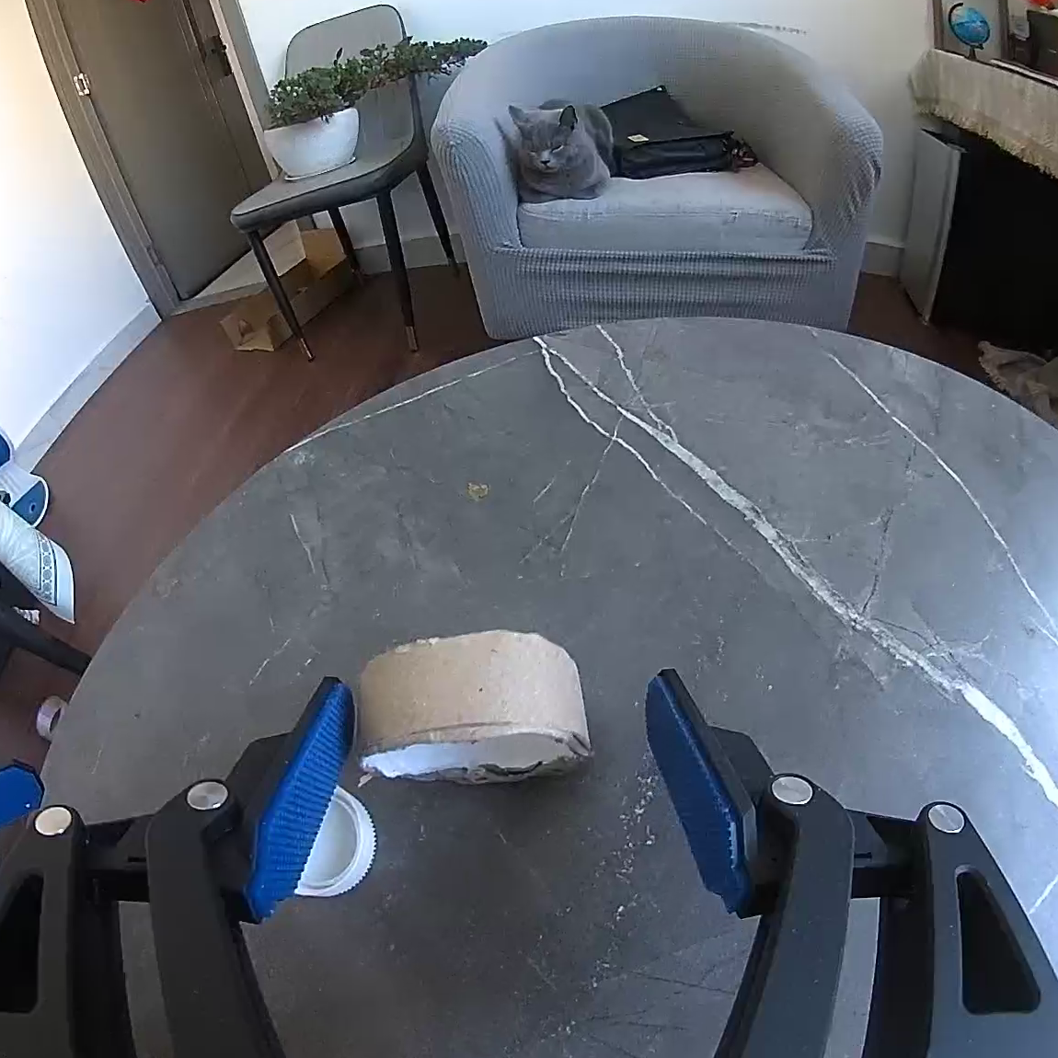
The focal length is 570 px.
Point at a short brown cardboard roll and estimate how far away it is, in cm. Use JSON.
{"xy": [473, 704], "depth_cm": 9.5}
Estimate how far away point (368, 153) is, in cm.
105.8
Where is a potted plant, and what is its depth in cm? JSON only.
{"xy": [316, 133], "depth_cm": 93.6}
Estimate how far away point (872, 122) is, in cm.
52.3
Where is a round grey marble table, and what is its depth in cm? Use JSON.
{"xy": [821, 576], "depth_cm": 14.7}
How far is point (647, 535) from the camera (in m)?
0.168
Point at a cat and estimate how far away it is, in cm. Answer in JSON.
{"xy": [559, 153], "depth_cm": 69.2}
